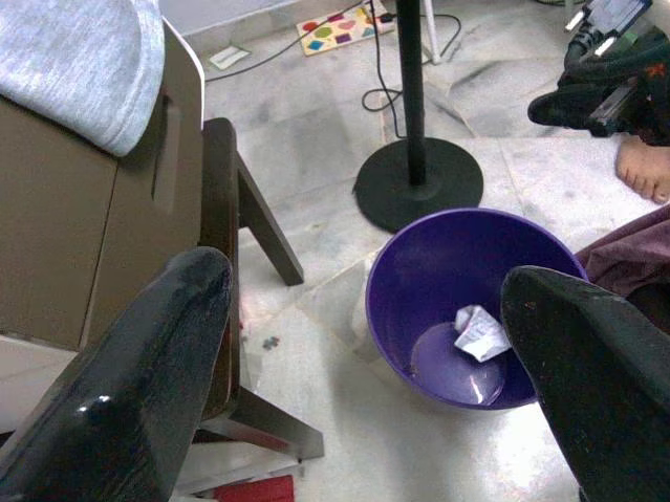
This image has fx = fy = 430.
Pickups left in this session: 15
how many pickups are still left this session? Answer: There are 15 pickups left in this session.
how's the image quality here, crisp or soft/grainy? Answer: a bit soft and grainy
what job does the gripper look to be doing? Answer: likely putting trash in a bin
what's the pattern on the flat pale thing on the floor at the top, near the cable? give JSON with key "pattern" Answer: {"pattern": "multicolored shapes"}
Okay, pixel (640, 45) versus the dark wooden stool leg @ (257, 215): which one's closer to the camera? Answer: pixel (640, 45)
